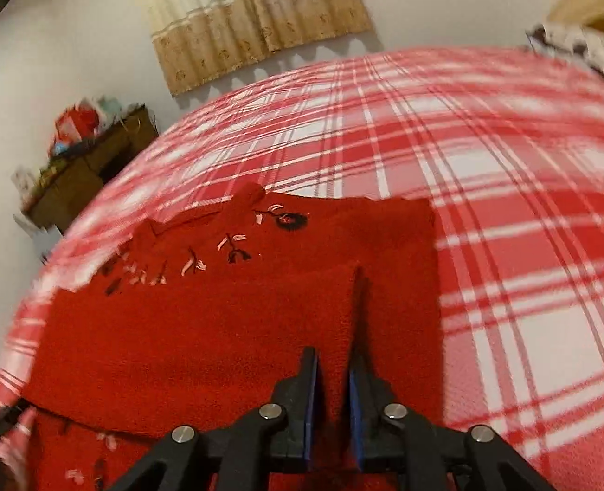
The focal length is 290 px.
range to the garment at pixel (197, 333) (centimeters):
14.9
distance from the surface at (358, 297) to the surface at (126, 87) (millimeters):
2691
